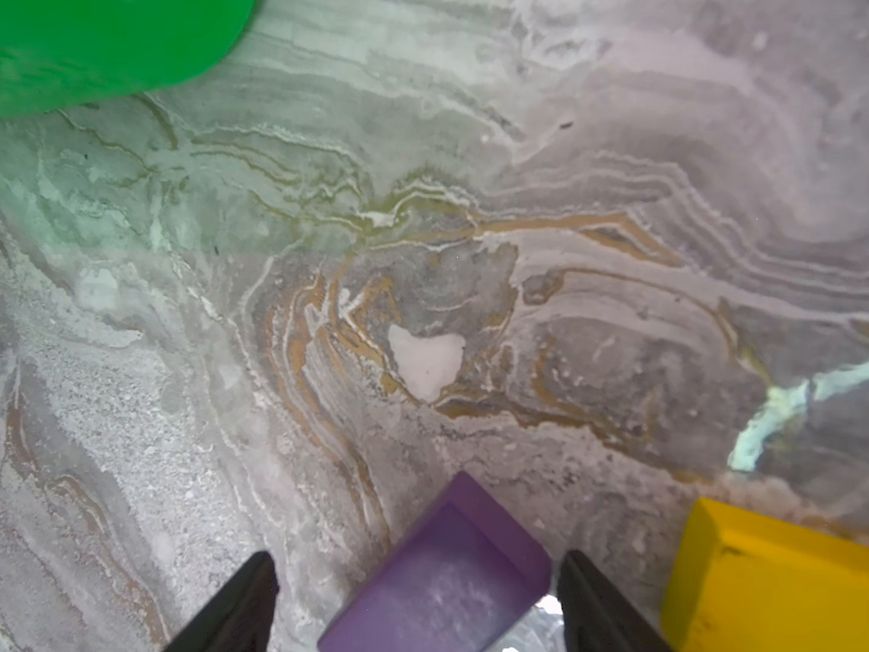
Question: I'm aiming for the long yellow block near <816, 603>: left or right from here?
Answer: I'm going with right.

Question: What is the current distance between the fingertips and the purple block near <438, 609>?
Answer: Close to 0.009 m.

